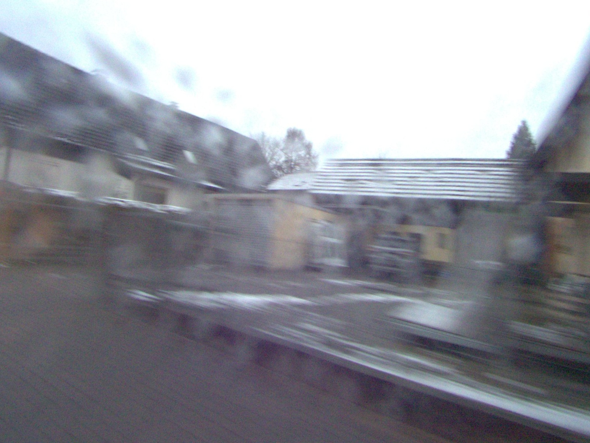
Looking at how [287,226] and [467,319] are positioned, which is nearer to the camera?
[467,319]

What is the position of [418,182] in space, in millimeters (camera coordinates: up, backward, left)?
(1898, -18349, -6217)

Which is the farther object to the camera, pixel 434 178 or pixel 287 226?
pixel 434 178

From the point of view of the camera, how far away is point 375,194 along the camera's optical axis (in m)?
18.3

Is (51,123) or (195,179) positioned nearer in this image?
(51,123)

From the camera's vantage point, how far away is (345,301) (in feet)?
23.5

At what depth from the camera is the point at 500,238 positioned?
406 centimetres

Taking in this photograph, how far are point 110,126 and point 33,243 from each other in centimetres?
1404

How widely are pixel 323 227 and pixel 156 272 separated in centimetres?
863

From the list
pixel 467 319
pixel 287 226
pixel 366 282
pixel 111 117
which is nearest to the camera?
pixel 467 319

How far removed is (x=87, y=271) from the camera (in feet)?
25.4

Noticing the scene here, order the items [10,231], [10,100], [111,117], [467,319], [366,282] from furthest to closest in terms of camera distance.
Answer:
[111,117]
[10,100]
[366,282]
[10,231]
[467,319]

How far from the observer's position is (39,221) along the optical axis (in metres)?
8.51

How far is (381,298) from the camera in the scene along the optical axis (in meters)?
7.88

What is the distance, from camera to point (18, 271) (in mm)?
6985

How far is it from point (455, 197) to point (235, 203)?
10295 mm

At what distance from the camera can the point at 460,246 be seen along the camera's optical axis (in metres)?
20.3

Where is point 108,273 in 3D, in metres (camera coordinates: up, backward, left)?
(-0.73, -5.34, 2.75)

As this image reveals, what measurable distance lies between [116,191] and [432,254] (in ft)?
53.8

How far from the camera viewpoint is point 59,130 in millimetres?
17593

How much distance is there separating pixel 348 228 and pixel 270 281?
11.7m

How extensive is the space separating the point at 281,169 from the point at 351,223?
47972 mm

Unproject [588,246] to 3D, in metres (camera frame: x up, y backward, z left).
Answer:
(-0.61, -9.08, -7.31)
